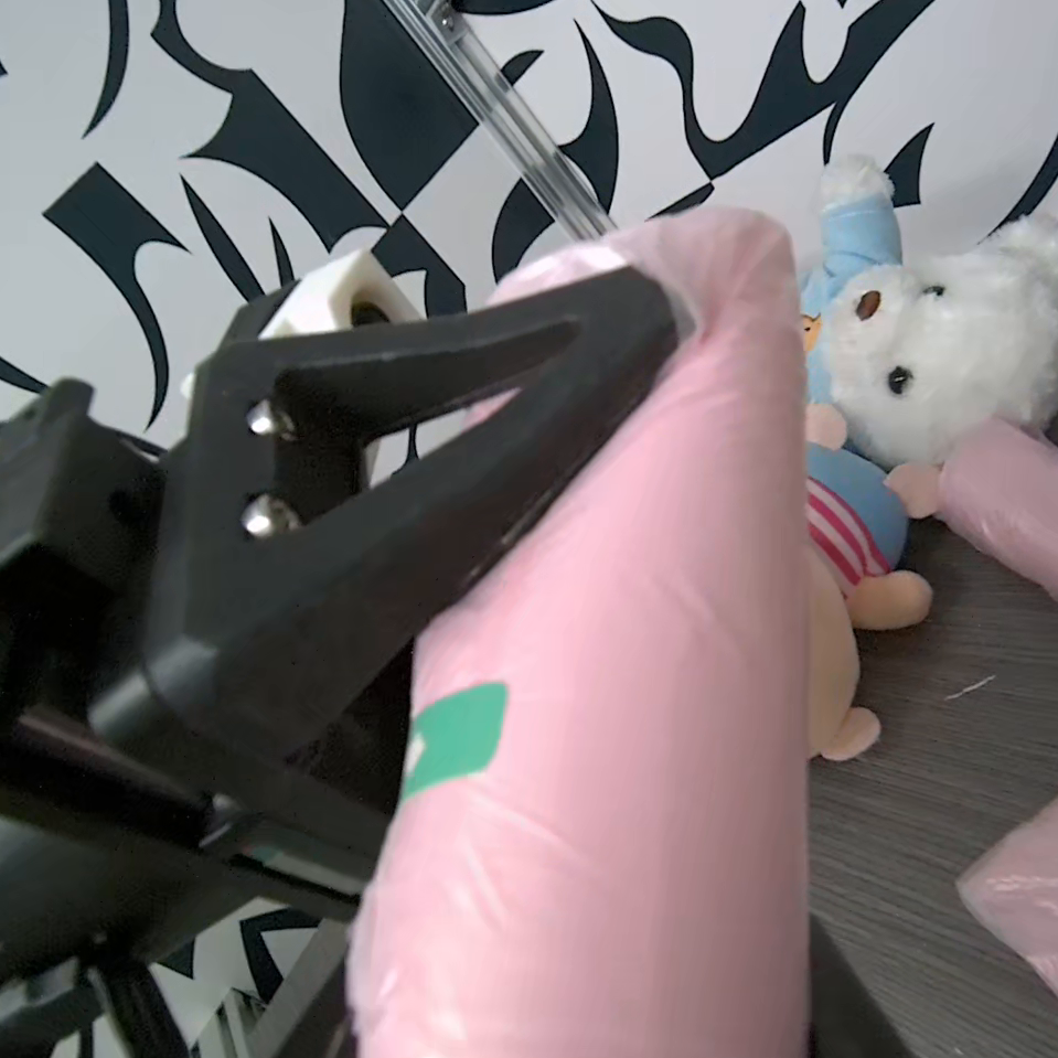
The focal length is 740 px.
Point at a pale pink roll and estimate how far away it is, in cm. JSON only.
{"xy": [537, 980], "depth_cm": 7.0}
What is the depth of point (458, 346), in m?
0.116
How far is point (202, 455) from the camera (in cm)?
11.1
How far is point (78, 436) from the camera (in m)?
0.115
